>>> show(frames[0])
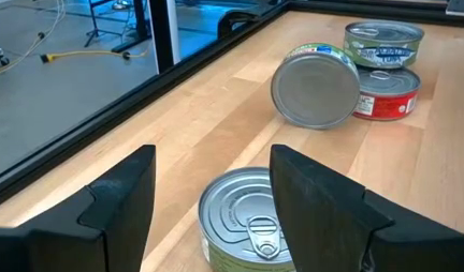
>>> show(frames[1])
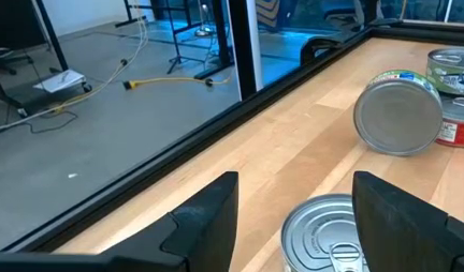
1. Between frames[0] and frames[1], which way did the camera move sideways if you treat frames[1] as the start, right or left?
right
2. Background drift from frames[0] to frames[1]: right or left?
right
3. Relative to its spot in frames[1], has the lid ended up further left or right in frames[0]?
left
